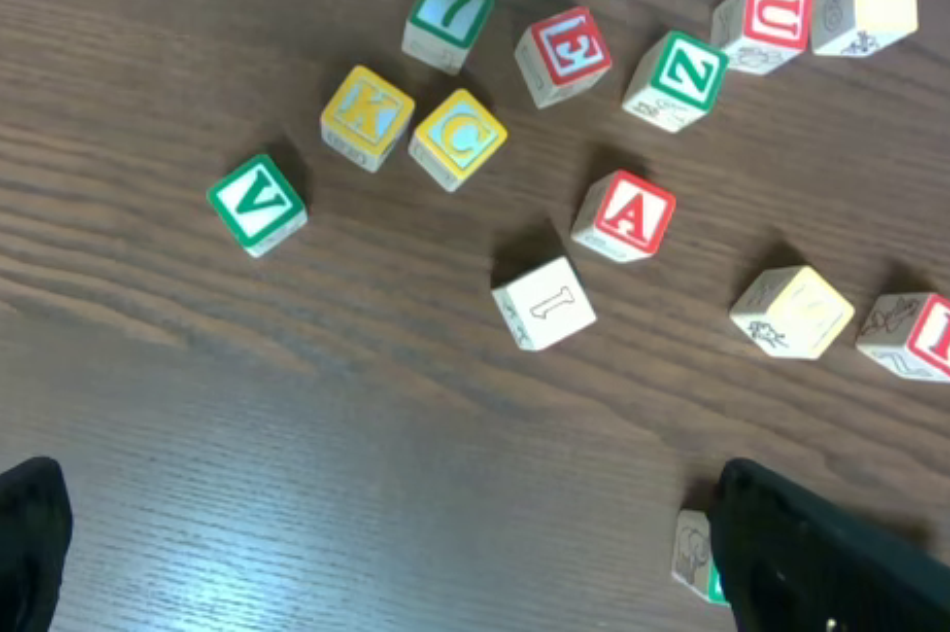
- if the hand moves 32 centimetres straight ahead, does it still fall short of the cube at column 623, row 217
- no
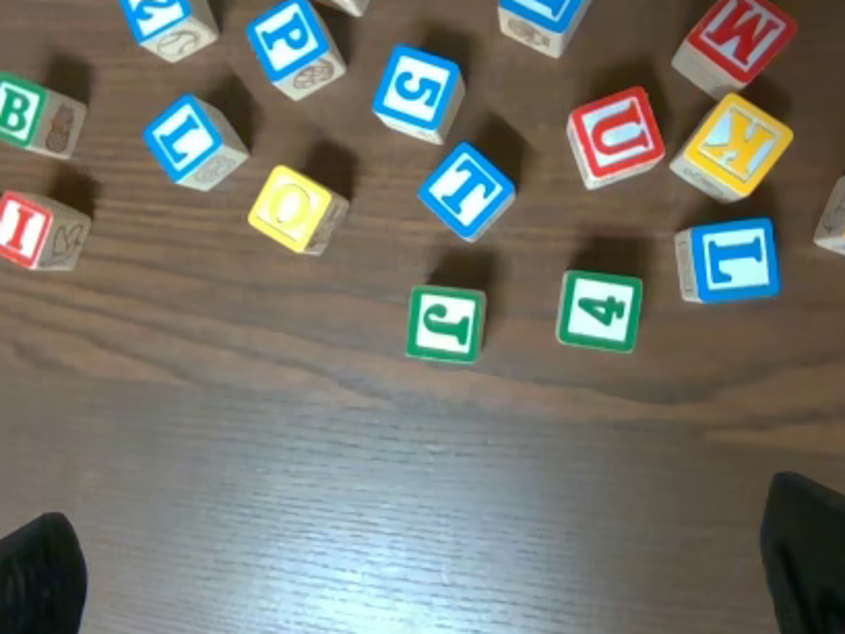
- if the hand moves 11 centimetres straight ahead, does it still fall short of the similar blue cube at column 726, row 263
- yes
